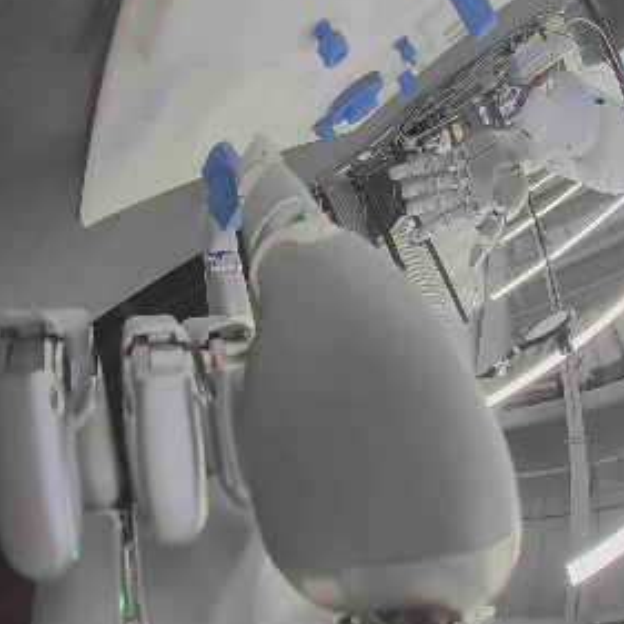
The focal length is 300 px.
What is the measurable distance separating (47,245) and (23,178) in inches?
2.73

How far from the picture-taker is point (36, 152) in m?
0.08

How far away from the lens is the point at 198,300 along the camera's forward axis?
2.845 ft

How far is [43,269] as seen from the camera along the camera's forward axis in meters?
0.16

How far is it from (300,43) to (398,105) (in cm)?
47.7

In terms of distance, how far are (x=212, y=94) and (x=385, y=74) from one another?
21.9cm

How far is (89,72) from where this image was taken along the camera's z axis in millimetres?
73

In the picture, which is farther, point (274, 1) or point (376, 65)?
point (376, 65)

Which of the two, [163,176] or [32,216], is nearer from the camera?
[32,216]

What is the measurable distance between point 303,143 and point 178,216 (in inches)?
6.02

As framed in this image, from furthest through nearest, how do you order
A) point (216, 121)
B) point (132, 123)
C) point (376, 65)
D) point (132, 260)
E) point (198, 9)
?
point (132, 260), point (376, 65), point (216, 121), point (132, 123), point (198, 9)

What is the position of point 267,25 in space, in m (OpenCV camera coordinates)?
(-0.015, -0.084, 0.088)

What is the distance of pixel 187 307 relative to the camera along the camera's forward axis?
84.6 centimetres

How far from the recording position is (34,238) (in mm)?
122

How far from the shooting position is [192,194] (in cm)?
24.7

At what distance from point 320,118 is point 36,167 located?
25.4 cm

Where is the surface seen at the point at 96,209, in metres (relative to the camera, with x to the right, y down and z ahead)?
(-0.128, -0.047, 0.144)

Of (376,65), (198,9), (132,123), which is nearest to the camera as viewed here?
(198,9)

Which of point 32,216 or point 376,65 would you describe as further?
point 376,65

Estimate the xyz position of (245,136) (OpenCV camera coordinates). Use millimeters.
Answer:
(-49, -105, 204)

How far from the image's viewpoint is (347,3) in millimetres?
101

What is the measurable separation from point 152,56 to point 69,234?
138 millimetres

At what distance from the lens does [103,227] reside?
17.8 centimetres
